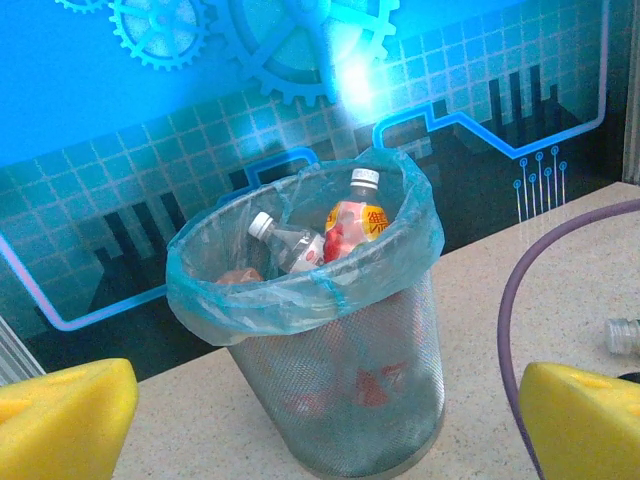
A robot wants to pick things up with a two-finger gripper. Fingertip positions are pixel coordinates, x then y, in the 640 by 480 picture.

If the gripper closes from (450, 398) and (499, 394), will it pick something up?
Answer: No

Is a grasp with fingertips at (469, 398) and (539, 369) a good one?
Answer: Yes

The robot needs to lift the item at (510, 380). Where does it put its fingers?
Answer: [[481, 385], [532, 383]]

